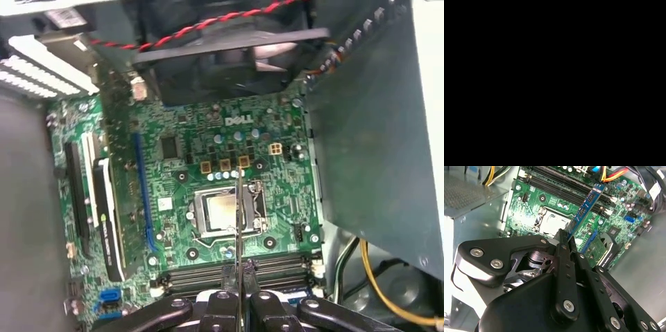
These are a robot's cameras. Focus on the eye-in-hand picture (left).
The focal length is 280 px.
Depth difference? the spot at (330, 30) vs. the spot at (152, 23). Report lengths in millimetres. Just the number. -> 66
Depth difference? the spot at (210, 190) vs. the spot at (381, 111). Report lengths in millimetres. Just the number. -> 105
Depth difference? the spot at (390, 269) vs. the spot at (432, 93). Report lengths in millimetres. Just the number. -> 155
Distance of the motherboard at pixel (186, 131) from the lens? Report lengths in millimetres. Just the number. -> 265
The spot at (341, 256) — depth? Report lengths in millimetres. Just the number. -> 261
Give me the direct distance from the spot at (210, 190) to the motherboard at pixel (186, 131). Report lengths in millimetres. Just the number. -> 61
